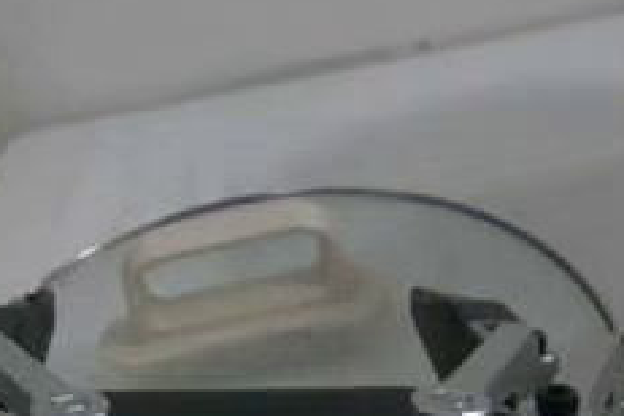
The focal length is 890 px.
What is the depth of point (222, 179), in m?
0.536
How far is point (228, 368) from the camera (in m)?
0.352
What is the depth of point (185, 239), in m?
0.341
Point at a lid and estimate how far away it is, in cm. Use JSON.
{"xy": [268, 290], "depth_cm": 34.3}
